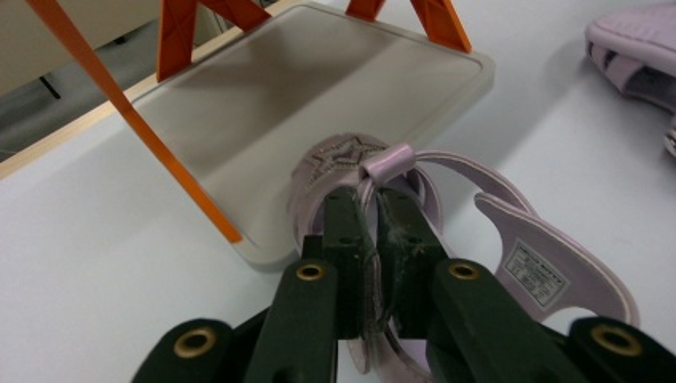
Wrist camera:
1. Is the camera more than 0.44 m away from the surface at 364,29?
No.
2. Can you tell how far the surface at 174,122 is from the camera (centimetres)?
Approximately 30.0 cm.
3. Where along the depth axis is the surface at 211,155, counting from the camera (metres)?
Roughly 0.264 m from the viewpoint.
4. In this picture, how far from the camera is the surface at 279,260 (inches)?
I'd say 7.7 in.
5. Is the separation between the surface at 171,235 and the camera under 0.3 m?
Yes.
